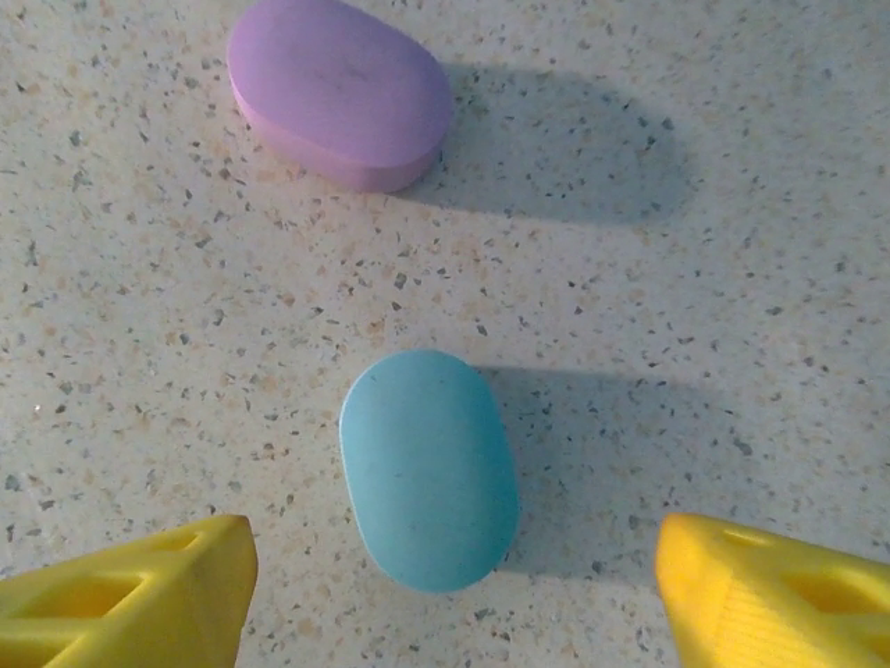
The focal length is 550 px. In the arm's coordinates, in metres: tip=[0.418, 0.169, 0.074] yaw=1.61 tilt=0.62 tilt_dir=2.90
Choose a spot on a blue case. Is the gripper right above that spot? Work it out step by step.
Blue case: at (429, 466)
Where the gripper would land: (424, 507)
Error right in the picture ≈ 0.001 m
Error up in the picture ≈ 0.009 m
Picture right, in the arm's axes = (cos(yaw), sin(yaw)) = (cos(1.61), sin(1.61)) = (-0.039, 0.999)
Picture up, in the arm's axes = (-sin(yaw), cos(yaw)) = (-0.999, -0.039)
Move = error right × picture right + error up × picture up = 0.001 × (-0.039, 0.999) + 0.009 × (-0.999, -0.039) = (-0.009, 0.001) m
Target = tip + move = (0.418, 0.169) + (-0.009, 0.001) = (0.409, 0.170) m
Distance to move = √((-0.009)² + 0.001²) = 0.009 m
Lined up (within 0.02 m)? 0.009 < 0.02, so yes
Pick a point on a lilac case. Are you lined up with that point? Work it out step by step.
Lilac case: at (341, 91)
Where the gripper would land: (424, 507)
Error right in the picture ≈ -0.021 m
Error up in the picture ≈ 0.103 m
Picture right, in the arm's axes = (cos(yaw), sin(yaw)) = (cos(1.61), sin(1.61)) = (-0.039, 0.999)
Picture up, in the arm's axes = (-sin(yaw), cos(yaw)) = (-0.999, -0.039)
Move = error right × picture right + error up × picture up = -0.021 × (-0.039, 0.999) + 0.103 × (-0.999, -0.039) = (-0.102, -0.025) m
Target = tip + move = (0.418, 0.169) + (-0.102, -0.025) = (0.316, 0.144) m
Distance to move = √((-0.102)² + (-0.025)²) = 0.105 m
Lined up (within 0.02 m)? 0.105 ≥ 0.02, so no
